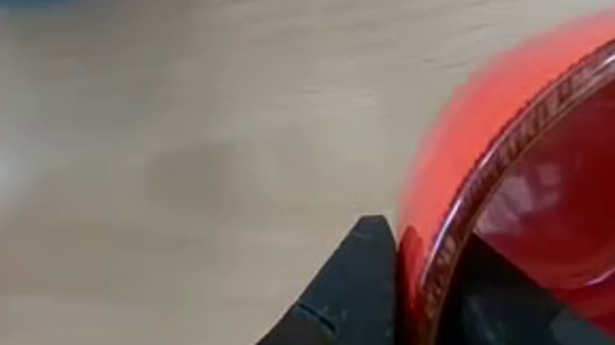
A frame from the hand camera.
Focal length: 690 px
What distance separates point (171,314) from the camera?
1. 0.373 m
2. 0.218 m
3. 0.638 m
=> 2.
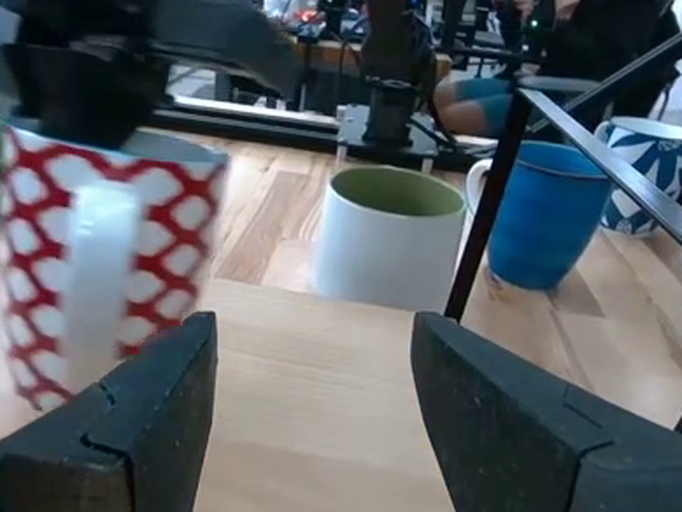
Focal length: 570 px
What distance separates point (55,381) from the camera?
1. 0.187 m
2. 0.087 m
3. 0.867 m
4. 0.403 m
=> 1.
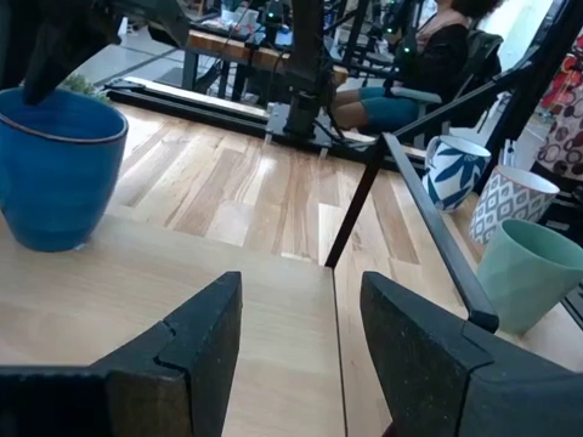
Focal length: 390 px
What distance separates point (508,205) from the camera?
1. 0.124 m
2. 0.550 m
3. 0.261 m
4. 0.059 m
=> 2.
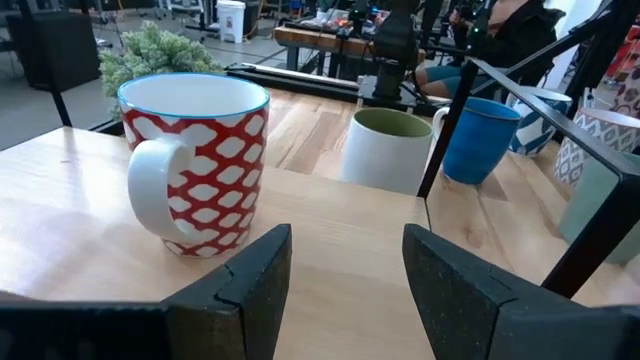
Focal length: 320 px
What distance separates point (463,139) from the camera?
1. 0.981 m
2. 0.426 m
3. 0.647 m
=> 2.
